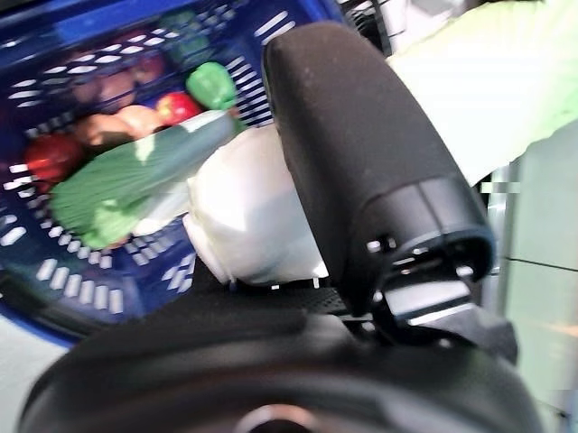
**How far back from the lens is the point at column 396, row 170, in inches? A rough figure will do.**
Approximately 2 inches.

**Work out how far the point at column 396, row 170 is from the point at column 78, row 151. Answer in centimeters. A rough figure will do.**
Looks like 42 centimeters.

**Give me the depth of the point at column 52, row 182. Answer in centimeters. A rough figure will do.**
Its depth is about 34 centimeters.

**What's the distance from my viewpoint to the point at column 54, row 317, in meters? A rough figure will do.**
Somewhere near 0.21 meters.

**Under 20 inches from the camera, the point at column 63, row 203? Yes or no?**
Yes.

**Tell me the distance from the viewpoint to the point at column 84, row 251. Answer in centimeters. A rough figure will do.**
Its depth is about 34 centimeters.

